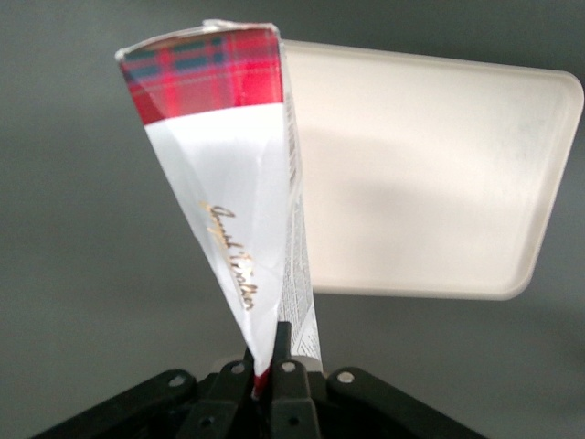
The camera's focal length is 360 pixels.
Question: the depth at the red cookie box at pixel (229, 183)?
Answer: 11 cm

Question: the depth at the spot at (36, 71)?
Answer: 35 cm

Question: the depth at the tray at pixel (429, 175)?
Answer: 40 cm

